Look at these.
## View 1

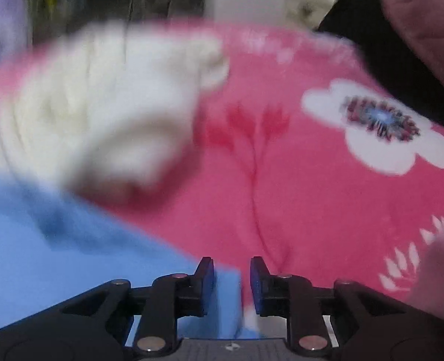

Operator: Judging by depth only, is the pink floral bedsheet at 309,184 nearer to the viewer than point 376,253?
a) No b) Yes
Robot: a
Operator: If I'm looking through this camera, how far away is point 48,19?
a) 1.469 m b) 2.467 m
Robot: a
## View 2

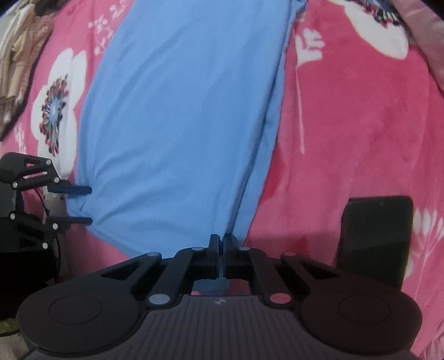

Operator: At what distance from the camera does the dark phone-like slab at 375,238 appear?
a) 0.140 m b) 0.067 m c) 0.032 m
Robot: a
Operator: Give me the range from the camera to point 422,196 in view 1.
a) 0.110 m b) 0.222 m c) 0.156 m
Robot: b
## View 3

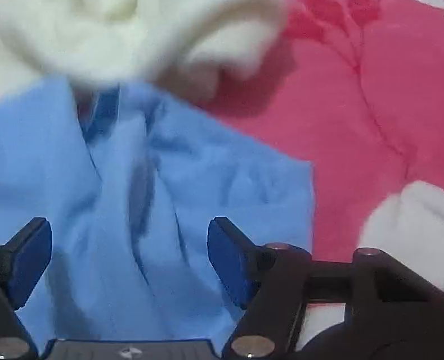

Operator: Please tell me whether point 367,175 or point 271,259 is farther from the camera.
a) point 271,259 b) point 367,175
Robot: b
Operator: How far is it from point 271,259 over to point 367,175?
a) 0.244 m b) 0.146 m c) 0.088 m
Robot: b
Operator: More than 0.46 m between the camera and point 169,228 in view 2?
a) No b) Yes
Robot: a
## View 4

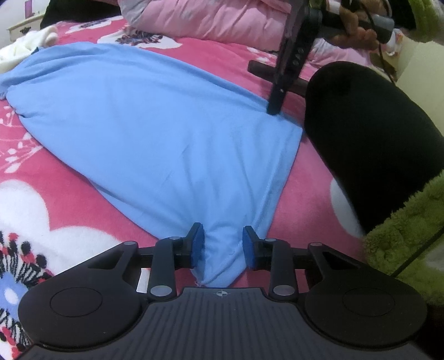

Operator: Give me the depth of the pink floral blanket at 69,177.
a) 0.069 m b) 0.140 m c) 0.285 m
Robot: b
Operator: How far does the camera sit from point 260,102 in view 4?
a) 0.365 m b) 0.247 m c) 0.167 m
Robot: b
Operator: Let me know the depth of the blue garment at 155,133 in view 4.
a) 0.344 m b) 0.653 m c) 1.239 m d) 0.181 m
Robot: d
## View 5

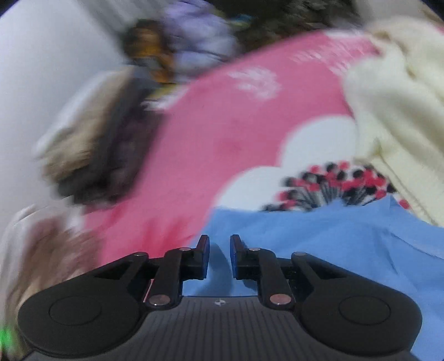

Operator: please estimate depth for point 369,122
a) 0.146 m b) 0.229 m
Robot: a
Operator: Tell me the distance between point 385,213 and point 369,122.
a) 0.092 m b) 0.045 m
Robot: a
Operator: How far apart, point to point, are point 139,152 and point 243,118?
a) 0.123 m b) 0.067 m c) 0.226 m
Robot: c
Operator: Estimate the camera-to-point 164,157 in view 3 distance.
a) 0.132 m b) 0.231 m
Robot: b
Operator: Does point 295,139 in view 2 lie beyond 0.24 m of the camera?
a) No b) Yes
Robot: a
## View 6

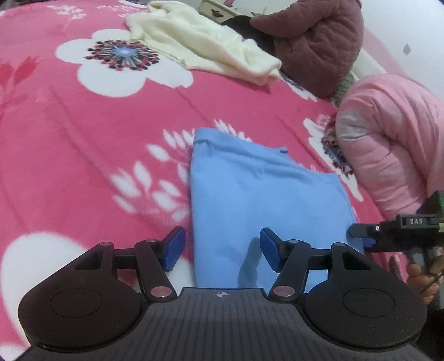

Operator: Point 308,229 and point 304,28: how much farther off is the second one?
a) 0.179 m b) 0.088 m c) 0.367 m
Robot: c
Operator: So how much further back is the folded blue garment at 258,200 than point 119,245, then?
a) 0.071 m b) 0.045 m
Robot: a
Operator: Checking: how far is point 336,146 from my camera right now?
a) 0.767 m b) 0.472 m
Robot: b
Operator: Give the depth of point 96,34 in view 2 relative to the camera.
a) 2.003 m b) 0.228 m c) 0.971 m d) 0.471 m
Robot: b
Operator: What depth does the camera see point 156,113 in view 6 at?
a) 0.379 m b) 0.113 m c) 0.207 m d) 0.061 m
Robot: c
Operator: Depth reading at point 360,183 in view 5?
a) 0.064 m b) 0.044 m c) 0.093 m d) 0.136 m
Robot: d
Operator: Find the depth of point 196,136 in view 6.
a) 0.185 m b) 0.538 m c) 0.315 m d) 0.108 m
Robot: a
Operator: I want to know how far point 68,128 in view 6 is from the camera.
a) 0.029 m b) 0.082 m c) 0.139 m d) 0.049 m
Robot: c
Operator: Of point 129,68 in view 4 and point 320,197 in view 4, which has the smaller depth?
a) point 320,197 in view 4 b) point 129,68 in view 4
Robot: a
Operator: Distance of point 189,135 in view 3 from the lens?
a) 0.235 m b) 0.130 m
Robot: a
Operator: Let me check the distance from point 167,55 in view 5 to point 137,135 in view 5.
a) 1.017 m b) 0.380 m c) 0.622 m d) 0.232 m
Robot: c
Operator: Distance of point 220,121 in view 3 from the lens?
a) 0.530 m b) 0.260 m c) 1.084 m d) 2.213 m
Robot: b
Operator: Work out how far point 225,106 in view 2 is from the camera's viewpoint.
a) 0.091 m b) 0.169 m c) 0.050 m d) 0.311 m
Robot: b
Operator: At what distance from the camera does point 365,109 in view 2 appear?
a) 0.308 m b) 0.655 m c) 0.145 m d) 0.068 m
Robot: c
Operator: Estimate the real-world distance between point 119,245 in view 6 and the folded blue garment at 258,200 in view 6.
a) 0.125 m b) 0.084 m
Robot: a
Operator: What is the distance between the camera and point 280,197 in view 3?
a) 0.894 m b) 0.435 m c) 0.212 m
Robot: c
